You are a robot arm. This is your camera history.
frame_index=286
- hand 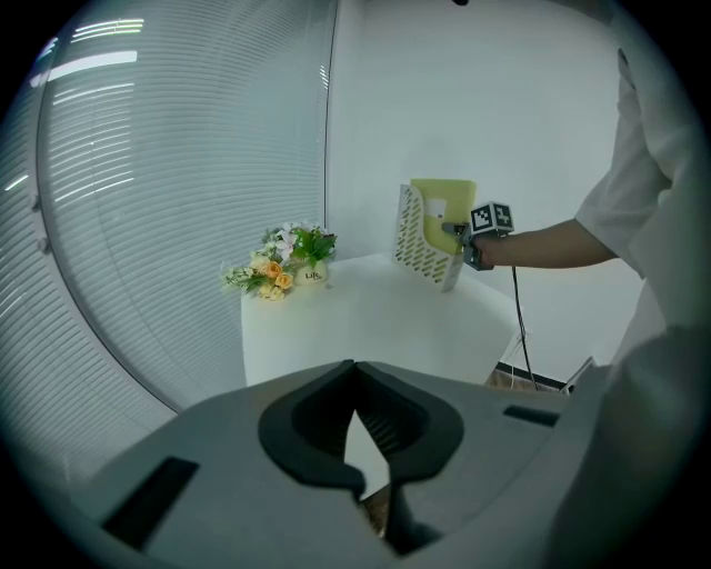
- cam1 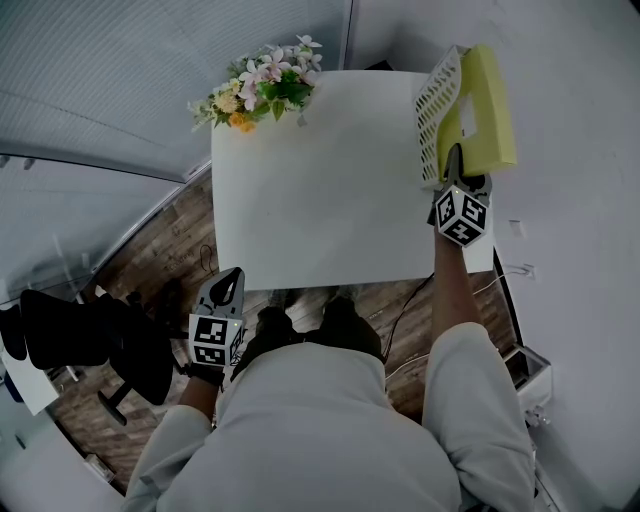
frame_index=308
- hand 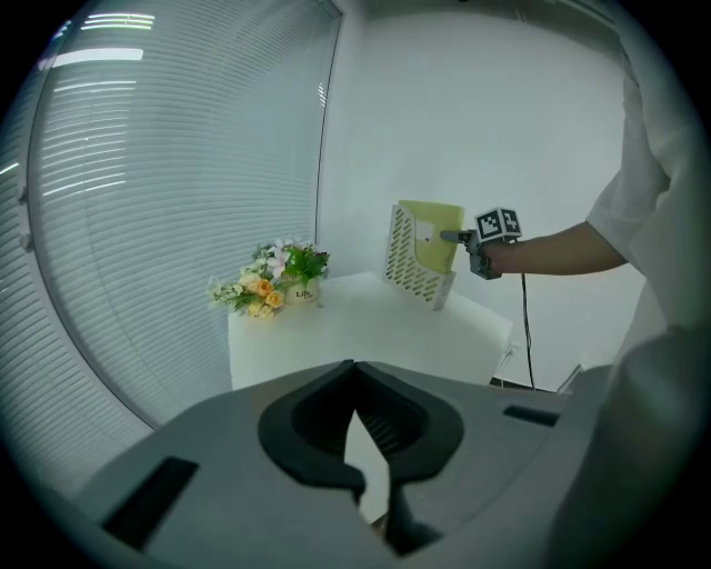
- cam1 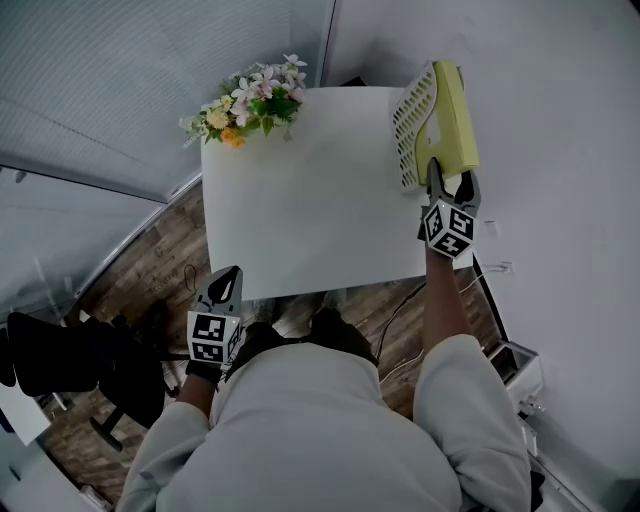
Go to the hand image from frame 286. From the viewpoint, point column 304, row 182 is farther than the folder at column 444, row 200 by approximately 29.0 cm.
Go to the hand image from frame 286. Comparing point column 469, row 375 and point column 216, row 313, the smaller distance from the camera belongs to point column 469, row 375.
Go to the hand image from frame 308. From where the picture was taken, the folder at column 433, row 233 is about 49.0 cm away.
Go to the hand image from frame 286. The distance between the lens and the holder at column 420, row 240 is 55.6 cm.
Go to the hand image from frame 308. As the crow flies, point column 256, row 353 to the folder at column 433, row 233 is 57.9 cm.
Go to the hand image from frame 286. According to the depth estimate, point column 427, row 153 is 64.7 cm from the camera.
